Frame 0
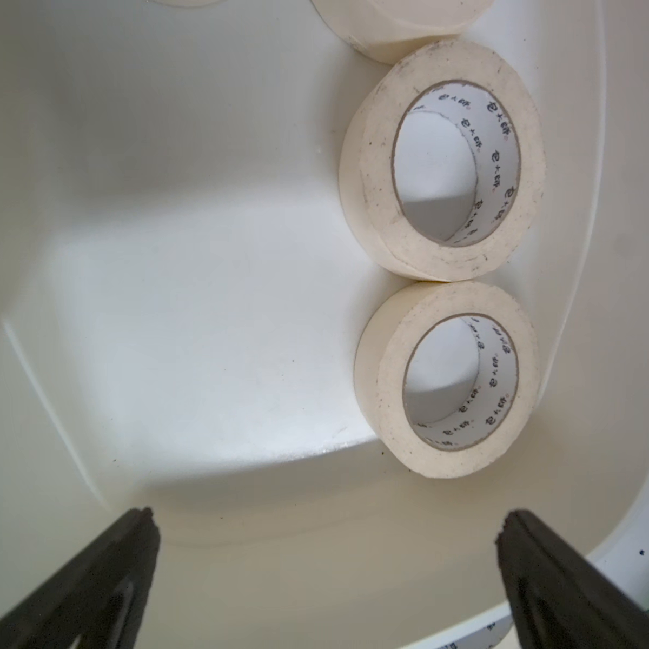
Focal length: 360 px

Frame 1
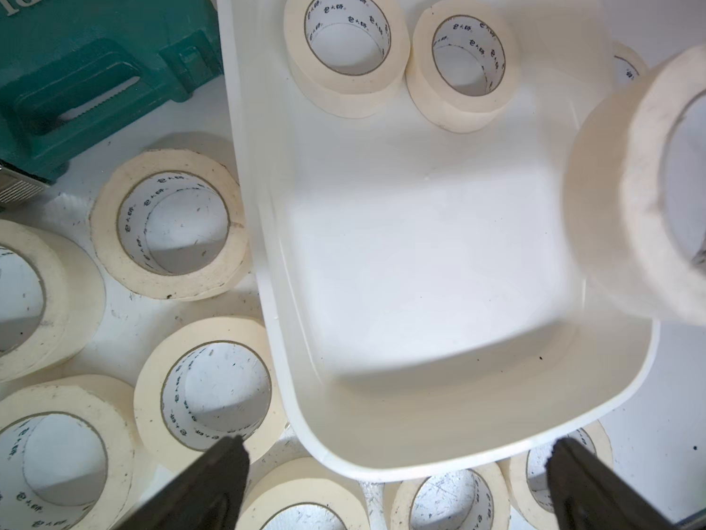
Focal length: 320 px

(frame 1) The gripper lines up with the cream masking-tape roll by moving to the left.
